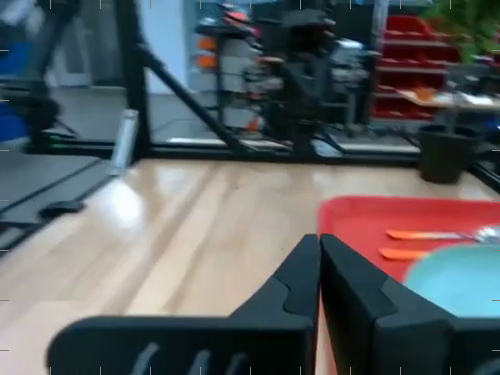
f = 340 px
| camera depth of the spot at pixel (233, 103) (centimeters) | 291.0 |
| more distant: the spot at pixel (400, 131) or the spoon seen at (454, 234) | spot at pixel (400, 131) |
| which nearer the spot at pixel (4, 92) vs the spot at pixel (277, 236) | spot at pixel (277, 236) |
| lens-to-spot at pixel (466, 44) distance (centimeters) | 52.2 |
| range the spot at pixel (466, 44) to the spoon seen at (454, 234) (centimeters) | 33.1 |
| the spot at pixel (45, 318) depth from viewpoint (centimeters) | 31.7 |
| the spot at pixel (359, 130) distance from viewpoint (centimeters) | 449.5 |
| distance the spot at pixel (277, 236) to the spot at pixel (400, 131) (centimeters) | 456.3 |
